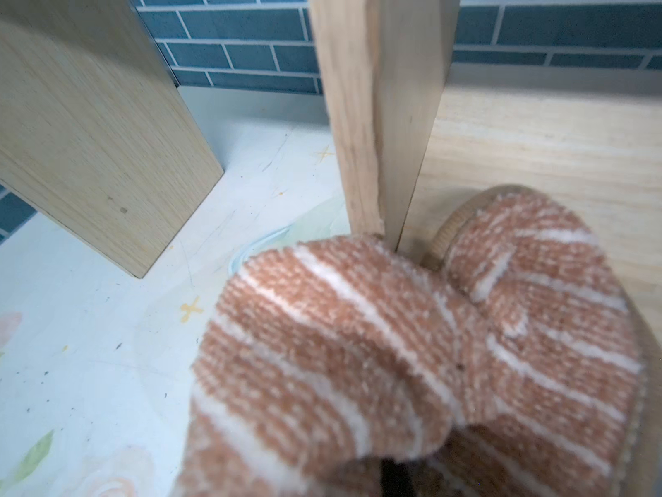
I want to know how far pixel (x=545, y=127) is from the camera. Pixel (x=545, y=127) lies at roughly 13.8 centimetres from the camera.
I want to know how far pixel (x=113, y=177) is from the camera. Pixel (x=113, y=177) lies at roughly 23.8 centimetres from the camera.
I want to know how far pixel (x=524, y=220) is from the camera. Pixel (x=524, y=220) lies at roughly 6.9 centimetres from the camera.
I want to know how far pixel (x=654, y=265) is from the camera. Pixel (x=654, y=265) lies at roughly 10.9 centimetres from the camera.
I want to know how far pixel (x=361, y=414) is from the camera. Pixel (x=361, y=414) lies at roughly 4.9 centimetres from the camera.
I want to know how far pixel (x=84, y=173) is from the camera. Pixel (x=84, y=173) lies at roughly 22.1 centimetres from the camera.
